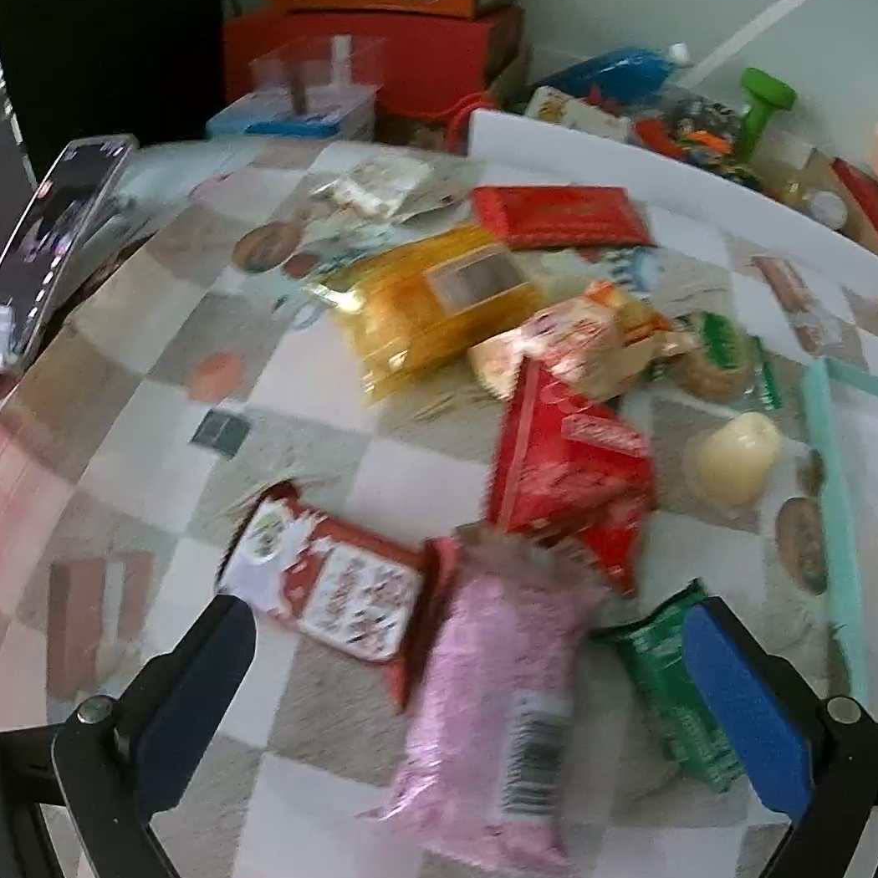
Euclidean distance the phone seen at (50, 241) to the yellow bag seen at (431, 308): 25 cm
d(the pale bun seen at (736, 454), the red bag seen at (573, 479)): 9 cm
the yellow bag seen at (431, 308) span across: 6 cm
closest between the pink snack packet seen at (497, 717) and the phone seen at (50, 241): The pink snack packet
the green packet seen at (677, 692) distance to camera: 15 cm
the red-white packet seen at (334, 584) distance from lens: 16 cm
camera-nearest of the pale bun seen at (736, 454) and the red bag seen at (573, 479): The red bag
